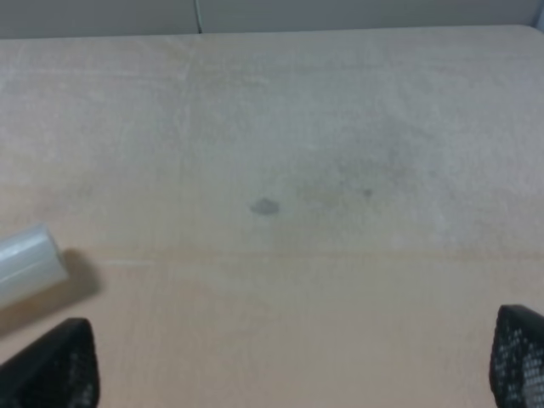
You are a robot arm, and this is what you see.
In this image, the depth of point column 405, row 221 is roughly 449 mm.
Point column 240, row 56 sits 614 mm from the camera.
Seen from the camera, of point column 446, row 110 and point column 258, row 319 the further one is point column 446, row 110.
